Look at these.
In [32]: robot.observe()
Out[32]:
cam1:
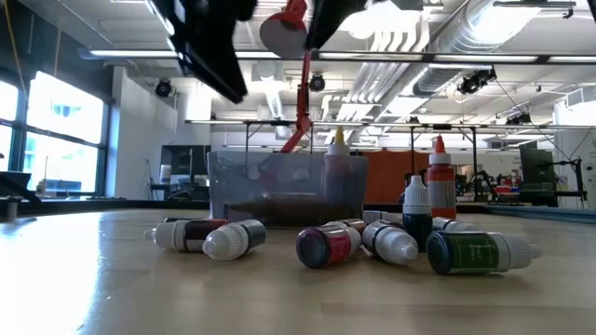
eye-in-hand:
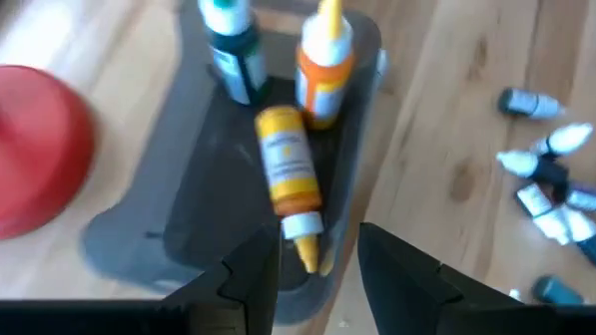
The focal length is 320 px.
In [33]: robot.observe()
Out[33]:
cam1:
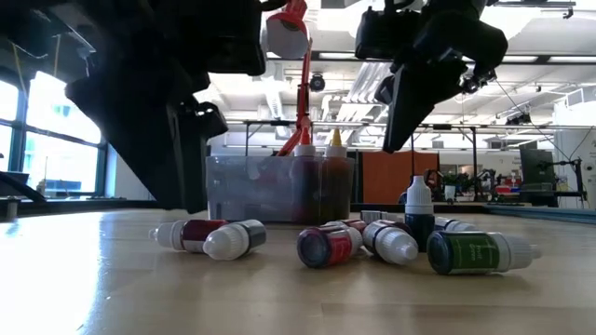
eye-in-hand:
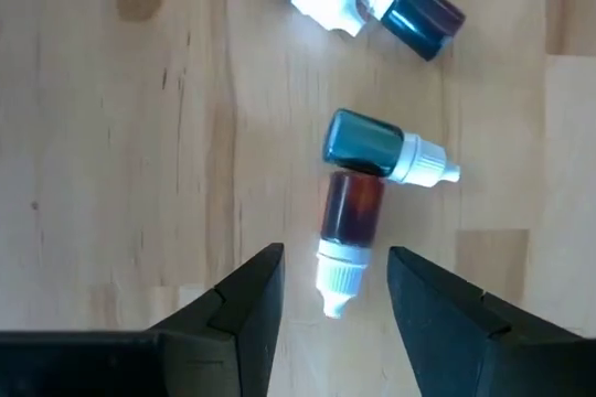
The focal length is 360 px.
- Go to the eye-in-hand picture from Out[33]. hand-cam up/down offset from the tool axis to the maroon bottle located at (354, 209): up by 1.4 centimeters
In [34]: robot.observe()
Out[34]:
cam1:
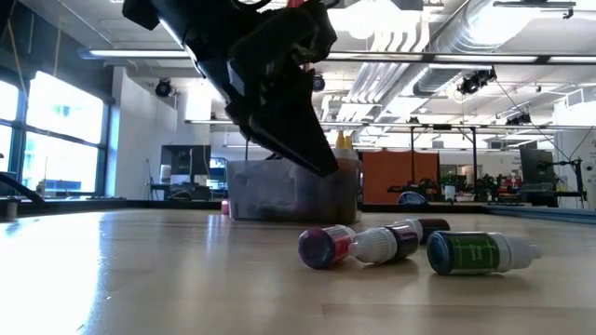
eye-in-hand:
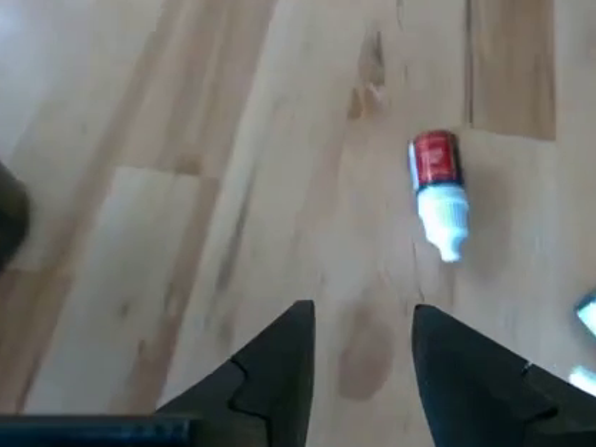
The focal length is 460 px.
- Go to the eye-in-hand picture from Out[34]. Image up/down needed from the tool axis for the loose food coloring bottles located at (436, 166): up
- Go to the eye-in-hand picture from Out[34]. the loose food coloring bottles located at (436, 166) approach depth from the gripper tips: 7.7 centimeters
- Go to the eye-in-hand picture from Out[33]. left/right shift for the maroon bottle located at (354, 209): right by 0.4 centimeters
